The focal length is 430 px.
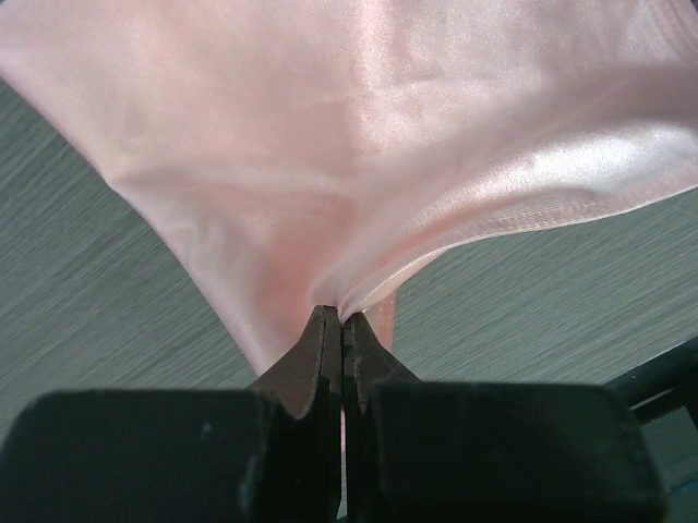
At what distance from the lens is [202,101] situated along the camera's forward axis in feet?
0.624

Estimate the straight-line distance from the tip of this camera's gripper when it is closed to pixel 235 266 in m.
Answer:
0.087

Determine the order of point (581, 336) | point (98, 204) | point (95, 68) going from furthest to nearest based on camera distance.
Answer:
point (581, 336) → point (98, 204) → point (95, 68)

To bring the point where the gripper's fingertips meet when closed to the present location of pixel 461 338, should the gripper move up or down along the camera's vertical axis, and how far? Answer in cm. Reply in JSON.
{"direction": "down", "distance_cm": 2.3}

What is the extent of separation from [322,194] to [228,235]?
5.1 cm

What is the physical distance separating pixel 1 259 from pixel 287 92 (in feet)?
0.560

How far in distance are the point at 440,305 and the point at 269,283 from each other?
90mm

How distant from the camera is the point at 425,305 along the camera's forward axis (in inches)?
9.00

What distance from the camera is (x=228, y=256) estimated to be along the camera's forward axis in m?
0.214

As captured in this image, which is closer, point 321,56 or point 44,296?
point 321,56

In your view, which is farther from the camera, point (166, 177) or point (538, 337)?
point (538, 337)

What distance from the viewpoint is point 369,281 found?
0.149 meters

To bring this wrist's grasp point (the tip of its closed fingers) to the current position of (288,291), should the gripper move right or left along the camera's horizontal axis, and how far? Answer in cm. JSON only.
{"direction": "left", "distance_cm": 2.8}

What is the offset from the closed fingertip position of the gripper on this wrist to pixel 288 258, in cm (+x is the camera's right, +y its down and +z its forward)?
(-2.7, -2.1, 6.6)

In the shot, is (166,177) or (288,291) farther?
(288,291)

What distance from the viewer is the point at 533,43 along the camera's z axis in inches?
7.08

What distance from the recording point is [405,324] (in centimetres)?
23.3

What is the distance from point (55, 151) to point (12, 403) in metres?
0.157

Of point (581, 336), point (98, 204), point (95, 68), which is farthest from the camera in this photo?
point (581, 336)

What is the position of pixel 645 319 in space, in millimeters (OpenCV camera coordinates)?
(162, 31, 233)

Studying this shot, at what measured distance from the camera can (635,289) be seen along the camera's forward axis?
226 millimetres

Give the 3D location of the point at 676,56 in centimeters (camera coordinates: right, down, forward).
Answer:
(13.7, -8.7, 17.8)

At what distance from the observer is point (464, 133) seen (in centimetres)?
18.9

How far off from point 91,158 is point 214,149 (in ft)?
0.179

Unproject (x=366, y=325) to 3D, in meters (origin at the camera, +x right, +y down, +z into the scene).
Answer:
(0.005, 0.018, 0.125)

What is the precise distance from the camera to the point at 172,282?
0.223 meters

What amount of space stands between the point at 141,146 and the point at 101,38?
0.044m
